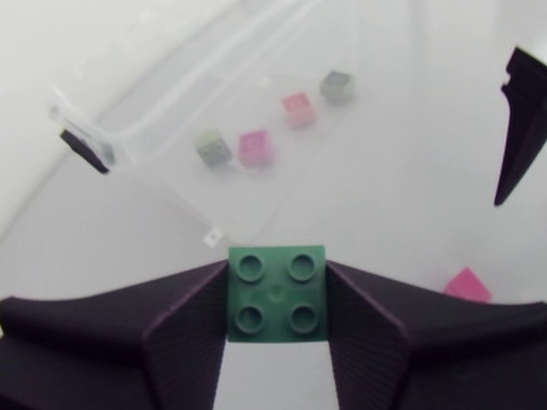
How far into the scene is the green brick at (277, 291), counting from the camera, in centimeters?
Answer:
9.9 cm
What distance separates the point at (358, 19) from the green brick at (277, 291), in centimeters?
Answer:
50.7 cm
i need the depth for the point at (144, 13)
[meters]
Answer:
0.484 m
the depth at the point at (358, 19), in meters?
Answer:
0.454 m
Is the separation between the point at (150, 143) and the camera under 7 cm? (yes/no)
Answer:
no
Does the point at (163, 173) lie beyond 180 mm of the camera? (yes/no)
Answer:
yes
